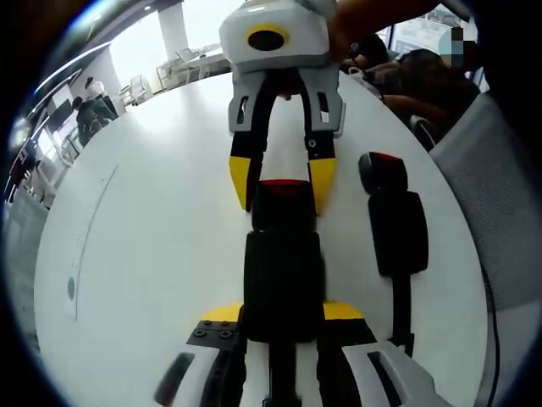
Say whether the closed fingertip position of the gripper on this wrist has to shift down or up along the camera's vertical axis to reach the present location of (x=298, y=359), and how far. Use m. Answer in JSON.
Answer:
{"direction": "down", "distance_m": 0.045}

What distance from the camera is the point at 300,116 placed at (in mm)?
248

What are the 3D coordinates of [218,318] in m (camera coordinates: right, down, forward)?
(-0.033, 0.055, 0.082)

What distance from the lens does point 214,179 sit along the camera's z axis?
7.35 inches

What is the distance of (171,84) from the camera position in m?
2.71

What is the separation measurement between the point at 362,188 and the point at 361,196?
1.1 cm

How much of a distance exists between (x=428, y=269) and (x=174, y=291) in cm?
23.6

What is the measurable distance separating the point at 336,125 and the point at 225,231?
5.03 inches

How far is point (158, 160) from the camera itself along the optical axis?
0.711 ft

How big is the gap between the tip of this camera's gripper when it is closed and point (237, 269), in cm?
4.6

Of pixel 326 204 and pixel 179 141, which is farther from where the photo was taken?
pixel 179 141

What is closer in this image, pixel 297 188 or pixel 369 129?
pixel 297 188

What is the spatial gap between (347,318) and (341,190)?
4.93 inches

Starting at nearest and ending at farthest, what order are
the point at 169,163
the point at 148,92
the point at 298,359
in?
the point at 298,359
the point at 169,163
the point at 148,92

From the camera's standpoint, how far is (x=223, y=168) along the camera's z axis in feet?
0.64

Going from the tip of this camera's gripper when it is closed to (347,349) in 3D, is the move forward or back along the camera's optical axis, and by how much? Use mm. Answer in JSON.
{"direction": "back", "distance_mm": 61}

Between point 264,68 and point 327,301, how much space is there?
19.3 cm

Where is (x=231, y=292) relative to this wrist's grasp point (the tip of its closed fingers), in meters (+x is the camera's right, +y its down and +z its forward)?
(-0.041, 0.001, 0.012)

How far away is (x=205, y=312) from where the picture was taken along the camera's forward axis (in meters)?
0.12

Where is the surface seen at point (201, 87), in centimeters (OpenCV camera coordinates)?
(-23.0, -37.7, 39.0)

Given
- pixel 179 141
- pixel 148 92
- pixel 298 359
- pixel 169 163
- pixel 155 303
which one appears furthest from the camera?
pixel 148 92

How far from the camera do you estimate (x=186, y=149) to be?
0.726 ft

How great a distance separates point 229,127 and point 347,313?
0.16 meters

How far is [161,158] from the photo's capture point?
219 millimetres

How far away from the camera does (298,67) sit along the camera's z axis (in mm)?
110

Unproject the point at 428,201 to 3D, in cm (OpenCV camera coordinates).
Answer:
(18.1, -1.8, 16.3)

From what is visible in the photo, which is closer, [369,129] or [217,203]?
[217,203]
